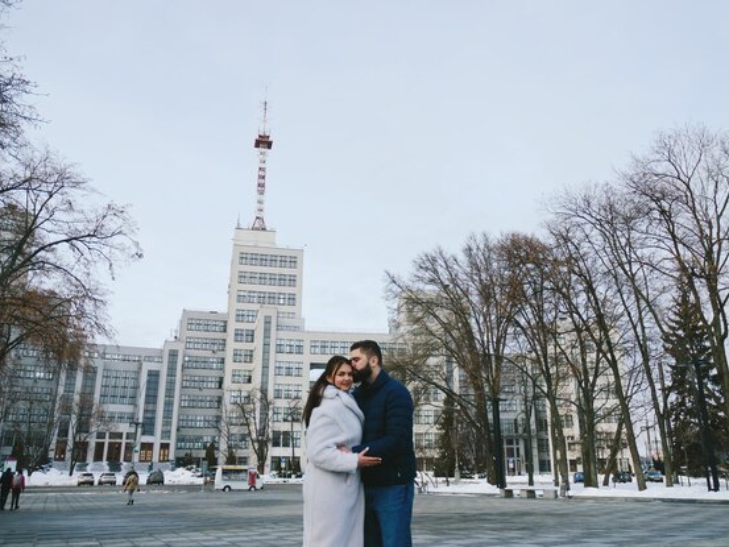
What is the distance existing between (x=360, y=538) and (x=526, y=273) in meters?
25.6

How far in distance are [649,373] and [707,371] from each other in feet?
55.1

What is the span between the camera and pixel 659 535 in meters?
10.4

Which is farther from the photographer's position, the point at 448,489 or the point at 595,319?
the point at 448,489

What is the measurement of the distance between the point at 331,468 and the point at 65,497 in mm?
34316

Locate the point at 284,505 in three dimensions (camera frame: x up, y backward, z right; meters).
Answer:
(-9.33, -23.13, -3.23)

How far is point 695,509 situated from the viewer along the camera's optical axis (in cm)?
1774

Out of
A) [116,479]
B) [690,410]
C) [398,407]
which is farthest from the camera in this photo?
[116,479]

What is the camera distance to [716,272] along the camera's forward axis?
23986 millimetres

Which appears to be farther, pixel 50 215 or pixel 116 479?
pixel 116 479

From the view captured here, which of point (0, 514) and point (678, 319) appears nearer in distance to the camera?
point (0, 514)

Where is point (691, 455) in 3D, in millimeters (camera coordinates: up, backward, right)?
(-14742, -47178, 26474)

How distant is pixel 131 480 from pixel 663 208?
26.2 meters

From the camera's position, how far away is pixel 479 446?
66922 mm

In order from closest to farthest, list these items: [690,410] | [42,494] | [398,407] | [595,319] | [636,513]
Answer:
[398,407], [636,513], [595,319], [42,494], [690,410]

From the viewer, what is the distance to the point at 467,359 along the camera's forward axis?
3267 centimetres

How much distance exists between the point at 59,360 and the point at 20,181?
6.02 meters

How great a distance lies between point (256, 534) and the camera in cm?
1179

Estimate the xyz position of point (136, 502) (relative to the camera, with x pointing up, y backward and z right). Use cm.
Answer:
(-1052, -2628, -1046)

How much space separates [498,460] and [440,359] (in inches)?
475

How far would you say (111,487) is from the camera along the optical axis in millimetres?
50527

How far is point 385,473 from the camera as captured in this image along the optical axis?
4237mm

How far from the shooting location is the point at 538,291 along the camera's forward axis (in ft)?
91.4
